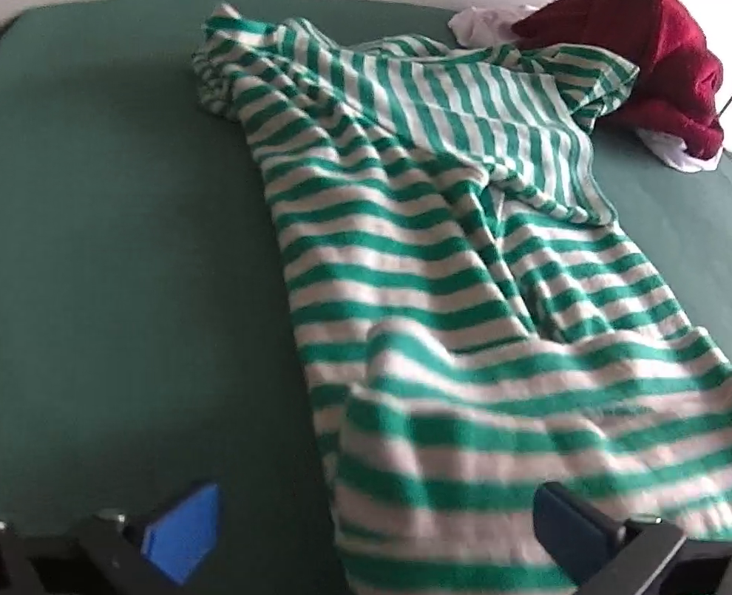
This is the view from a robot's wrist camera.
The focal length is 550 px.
What's the depth of the green bed sheet @ <36, 277> in this frame?

about 0.228 m

the green-and-white striped garment @ <465, 307> vs the surface at <100, 61>, which is further away

the surface at <100, 61>

Along the viewing direction, how far away is the dark red garment @ <657, 63>?

about 0.415 m

what's the gap in depth from the surface at <588, 585> to the surface at <321, 63>

about 0.277 m

Please give distance of the green-and-white striped garment @ <465, 307> from the dark red garment @ <657, 63>.

about 0.354 m

Can you tell how far the surface at <579, 354> is from the camera?

about 0.236 m

